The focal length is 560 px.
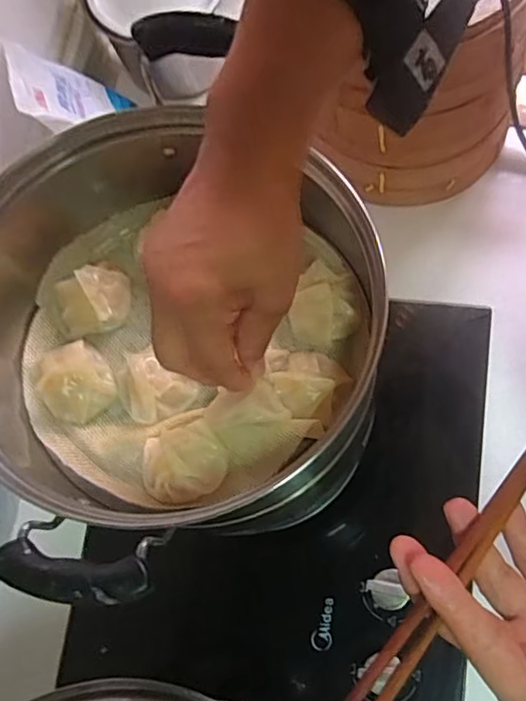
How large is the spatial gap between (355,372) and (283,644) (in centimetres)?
41.7

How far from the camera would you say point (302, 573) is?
71.0cm

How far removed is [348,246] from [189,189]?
0.522 feet

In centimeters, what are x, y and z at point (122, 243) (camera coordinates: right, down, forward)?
(-10.2, -7.2, 52.9)

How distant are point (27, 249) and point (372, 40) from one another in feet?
1.087

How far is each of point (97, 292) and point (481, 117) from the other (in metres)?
0.421

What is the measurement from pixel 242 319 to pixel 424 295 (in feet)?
1.136

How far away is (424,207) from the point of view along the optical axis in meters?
0.693

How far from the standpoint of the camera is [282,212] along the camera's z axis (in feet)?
1.096

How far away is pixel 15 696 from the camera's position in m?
0.592

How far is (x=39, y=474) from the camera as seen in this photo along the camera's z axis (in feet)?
1.463

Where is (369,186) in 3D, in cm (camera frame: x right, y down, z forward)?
(13.4, -17.2, 68.5)

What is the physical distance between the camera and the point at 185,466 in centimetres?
40.6

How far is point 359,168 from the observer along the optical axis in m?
0.668

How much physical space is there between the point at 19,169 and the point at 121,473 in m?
0.215

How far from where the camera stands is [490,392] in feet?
1.900

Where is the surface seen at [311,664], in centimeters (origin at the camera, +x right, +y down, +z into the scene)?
(5.9, 39.3, 62.0)

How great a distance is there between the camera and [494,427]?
0.559 m
